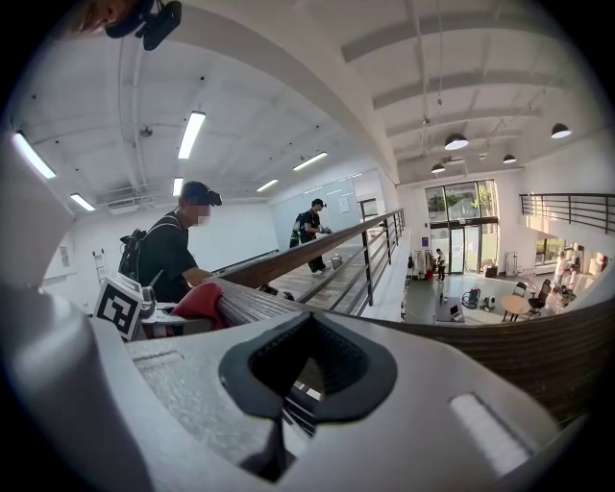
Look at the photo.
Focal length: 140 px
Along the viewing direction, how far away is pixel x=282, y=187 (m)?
5.90 m

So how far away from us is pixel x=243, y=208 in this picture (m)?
5.79 m

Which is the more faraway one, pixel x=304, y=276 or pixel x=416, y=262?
pixel x=416, y=262

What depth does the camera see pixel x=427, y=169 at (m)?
4.83 m

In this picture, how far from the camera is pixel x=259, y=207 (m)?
6.31 m

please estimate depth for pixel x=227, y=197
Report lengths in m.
5.12 m

